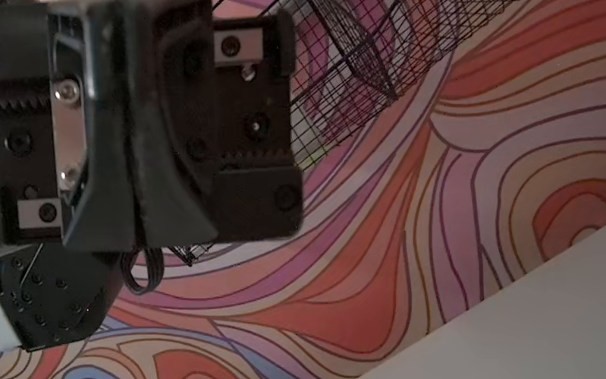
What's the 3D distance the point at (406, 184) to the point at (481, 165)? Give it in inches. 3.2 inches
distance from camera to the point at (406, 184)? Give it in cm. 68.8 centimetres
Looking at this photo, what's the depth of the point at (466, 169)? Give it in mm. 696 millimetres
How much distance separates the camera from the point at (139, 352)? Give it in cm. 67.2 centimetres
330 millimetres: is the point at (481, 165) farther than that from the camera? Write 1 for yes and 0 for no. 1
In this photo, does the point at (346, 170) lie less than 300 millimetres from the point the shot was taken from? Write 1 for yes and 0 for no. 0
